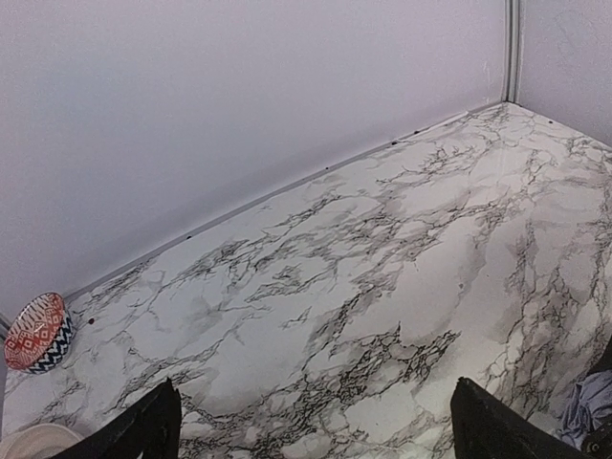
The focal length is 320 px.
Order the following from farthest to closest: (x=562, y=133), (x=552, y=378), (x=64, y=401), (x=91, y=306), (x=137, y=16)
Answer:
(x=562, y=133) → (x=91, y=306) → (x=137, y=16) → (x=64, y=401) → (x=552, y=378)

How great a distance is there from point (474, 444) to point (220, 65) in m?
0.45

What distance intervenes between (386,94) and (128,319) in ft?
1.75

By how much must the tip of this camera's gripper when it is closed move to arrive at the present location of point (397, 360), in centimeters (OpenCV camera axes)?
(7.3, 5.5, 16.8)

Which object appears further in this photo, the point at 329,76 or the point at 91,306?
the point at 329,76

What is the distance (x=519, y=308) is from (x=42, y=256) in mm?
624

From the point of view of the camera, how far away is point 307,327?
0.997 ft

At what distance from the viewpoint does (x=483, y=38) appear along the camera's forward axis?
0.55 meters

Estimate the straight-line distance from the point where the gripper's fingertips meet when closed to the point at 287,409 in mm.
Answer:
180

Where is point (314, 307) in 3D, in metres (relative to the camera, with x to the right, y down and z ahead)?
(0.002, 0.072, 0.321)

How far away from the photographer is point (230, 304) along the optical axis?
1.123 feet

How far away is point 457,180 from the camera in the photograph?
1.416 ft

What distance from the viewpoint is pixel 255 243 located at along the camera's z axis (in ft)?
1.35

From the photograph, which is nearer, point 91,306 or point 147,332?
point 147,332

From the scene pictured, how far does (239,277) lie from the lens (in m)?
0.37

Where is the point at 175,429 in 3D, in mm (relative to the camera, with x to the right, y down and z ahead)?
(-45, 64, 87)

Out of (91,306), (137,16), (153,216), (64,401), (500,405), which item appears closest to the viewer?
(500,405)

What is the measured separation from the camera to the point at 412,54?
50.0 cm

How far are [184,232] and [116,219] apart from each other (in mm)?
109

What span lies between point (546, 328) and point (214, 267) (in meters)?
0.38

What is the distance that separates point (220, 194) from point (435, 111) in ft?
1.47

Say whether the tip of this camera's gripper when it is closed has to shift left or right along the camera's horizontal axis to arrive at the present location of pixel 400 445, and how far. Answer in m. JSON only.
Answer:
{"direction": "right", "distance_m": 0.066}

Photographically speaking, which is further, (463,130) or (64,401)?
(463,130)

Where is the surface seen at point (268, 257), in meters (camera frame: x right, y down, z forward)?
(-0.053, 0.026, 0.387)

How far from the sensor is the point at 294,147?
1.633ft

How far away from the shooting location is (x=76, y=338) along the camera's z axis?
33.8cm

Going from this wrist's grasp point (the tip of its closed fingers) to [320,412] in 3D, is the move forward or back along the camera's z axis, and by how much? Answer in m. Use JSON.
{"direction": "forward", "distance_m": 0.145}
